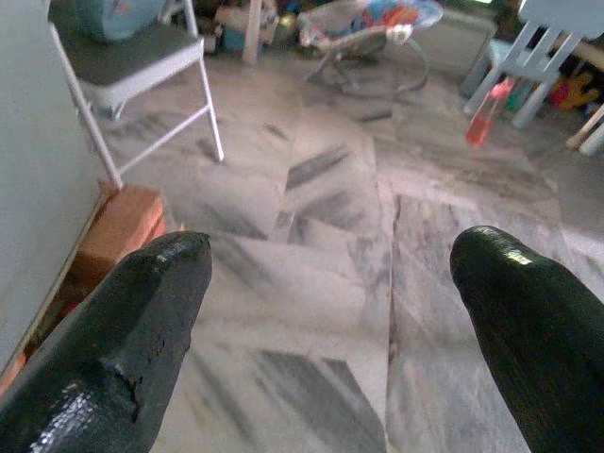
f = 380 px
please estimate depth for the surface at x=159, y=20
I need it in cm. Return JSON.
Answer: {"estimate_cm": 101.1}
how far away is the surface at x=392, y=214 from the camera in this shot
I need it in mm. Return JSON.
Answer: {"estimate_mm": 1255}
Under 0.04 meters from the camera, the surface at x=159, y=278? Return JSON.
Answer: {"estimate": false}
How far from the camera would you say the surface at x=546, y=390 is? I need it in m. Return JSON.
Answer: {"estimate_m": 0.066}
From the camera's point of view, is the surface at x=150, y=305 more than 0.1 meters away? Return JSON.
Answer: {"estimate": false}
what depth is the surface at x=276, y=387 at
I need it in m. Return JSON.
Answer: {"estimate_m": 0.817}
